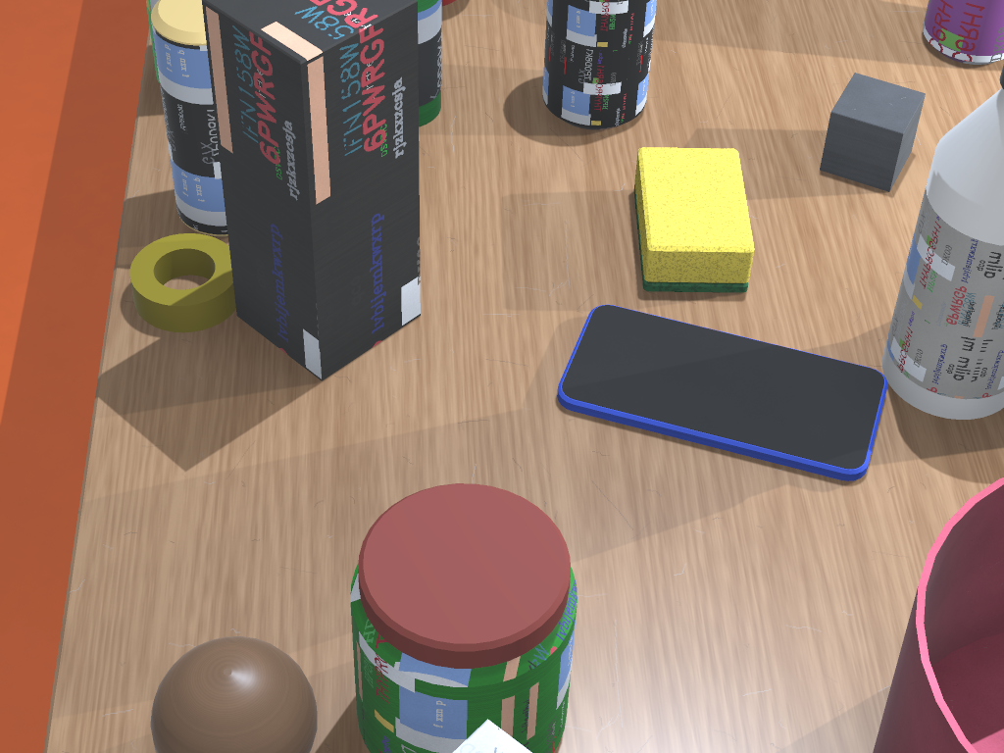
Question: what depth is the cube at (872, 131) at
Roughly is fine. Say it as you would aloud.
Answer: Ninety-nine centimetres

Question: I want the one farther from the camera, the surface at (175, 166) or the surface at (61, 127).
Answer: The surface at (61, 127)

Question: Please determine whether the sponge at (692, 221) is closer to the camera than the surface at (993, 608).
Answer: No

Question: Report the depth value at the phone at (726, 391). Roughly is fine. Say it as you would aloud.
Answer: Eighty-nine centimetres

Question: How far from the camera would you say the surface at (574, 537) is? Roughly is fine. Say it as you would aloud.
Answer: Eighty-three centimetres

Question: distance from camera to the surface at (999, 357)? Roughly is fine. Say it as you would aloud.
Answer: Eighty-six centimetres

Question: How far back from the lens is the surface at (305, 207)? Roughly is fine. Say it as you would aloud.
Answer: Eighty-two centimetres

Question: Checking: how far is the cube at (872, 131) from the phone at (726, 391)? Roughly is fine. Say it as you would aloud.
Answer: Twenty centimetres

